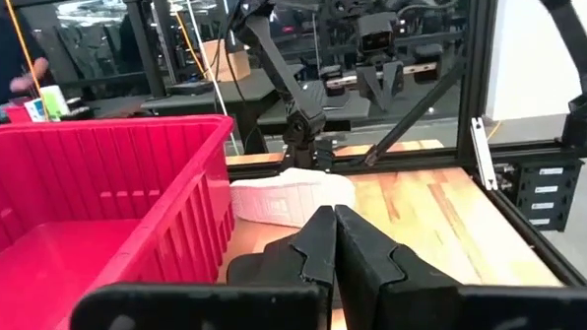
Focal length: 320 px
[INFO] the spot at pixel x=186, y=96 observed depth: 115.2cm
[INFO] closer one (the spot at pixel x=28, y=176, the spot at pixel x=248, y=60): the spot at pixel x=28, y=176
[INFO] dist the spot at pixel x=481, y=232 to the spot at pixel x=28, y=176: 81.8cm
